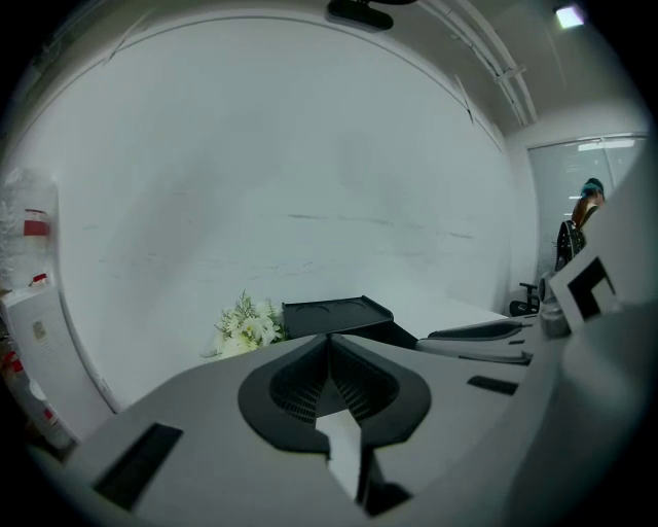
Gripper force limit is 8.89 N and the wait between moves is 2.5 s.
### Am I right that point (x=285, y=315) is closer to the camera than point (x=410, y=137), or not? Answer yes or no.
yes

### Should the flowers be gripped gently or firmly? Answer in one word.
Gently

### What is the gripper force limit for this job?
8.89 N

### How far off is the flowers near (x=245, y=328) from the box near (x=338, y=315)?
0.201 m

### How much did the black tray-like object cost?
Can't tell from the photo.

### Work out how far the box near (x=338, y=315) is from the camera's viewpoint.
0.349 m

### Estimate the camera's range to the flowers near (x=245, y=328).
0.236 m

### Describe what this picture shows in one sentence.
A fisheye view of a white room shows a black gripper over a pale surface, with white flowers and a black tray-like object near the wall and a person off to the right.

